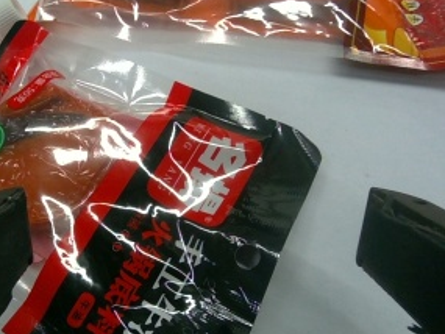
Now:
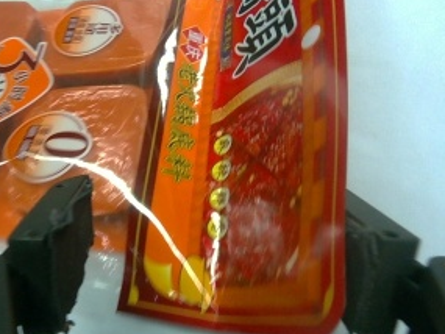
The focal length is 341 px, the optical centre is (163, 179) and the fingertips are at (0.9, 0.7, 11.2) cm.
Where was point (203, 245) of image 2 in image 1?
[405, 25]
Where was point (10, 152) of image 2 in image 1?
out of view
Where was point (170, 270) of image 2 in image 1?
[386, 34]
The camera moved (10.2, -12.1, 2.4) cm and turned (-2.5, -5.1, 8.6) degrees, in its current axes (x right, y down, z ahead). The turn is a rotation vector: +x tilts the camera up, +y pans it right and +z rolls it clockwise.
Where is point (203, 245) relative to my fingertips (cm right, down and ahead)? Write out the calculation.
Match in image 1: (405, 25)
Lens distortion: small
Corrected for the turn = (405, 25) rotated by (2.5, 5.1, -8.6) degrees = (430, -45)
Disparity in y = -45 − 245 = -290 px
Pixels from centre = -45 − 179 = -224 px
Depth = (focal length × move down − pixels from centre × move ahead) ÷ disparity = (341 × (-12.1) − (-224) × 2.4) ÷ (-290) = (-4126.1 − (-537.6)) ÷ (-290) = -3588.5 ÷ (-290) = 12.4 cm
Right of the camera = (x − centre x) × depth ÷ focal length = (203 − 163) × 12.4 ÷ 341 = 1.5 cm
Down from the camera = (y − centre y) × depth ÷ focal length = (245 − 179) × 12.4 ÷ 341 = 2.4 cm
Offset = (right, down, depth) − fingertips = (1.5, 2.4, 12.4) − (0.9, 0.7, 11.2) = (0.6, 1.7, 1.2) cm
Is that point where the fingertips would close? no
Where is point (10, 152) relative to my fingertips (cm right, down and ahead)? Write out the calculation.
Match in image 1: out of view, so can't triangulate
Depth ≈ 14.6 cm
Right of the camera = (x − centre x) × depth ÷ focal length = (10 − 163) × 14.6 ÷ 341 = -6.6 cm
Down from the camera = (y − centre y) × depth ÷ focal length = (152 − 179) × 14.6 ÷ 341 = -1.2 cm
Offset = (right, down, depth) − fingertips = (-6.6, -1.2, 14.6) − (0.9, 0.7, 11.2) = (-7.5, -1.9, 3.4) cm
Is that point where the fingertips would close? no
